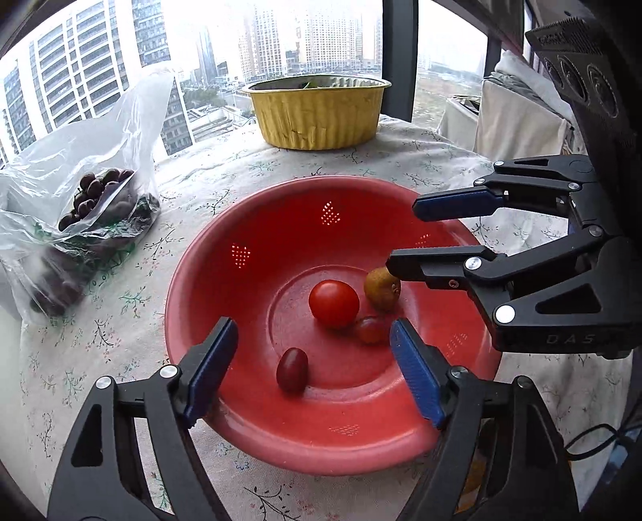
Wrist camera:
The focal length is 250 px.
[INFO] the red tomato at pixel (334,303) or the red colander bowl at pixel (281,224) nearer camera: the red tomato
[INFO] lens-to-brown longan-like fruit at pixel (381,288) distance: 161 mm
[INFO] the spot at pixel (231,448) distance to camera: 113 mm
